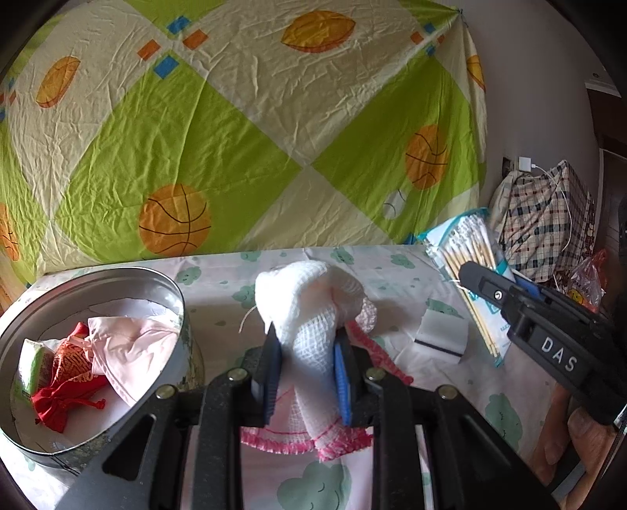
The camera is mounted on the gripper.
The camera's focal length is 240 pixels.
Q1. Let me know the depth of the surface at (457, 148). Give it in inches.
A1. 18.1 inches

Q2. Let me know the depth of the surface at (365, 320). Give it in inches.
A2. 9.3 inches

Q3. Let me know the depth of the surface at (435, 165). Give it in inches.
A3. 18.7 inches

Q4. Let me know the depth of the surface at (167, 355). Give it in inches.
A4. 6.2 inches

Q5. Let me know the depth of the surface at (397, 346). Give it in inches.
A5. 9.3 inches

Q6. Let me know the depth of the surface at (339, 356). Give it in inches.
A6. 3.6 inches

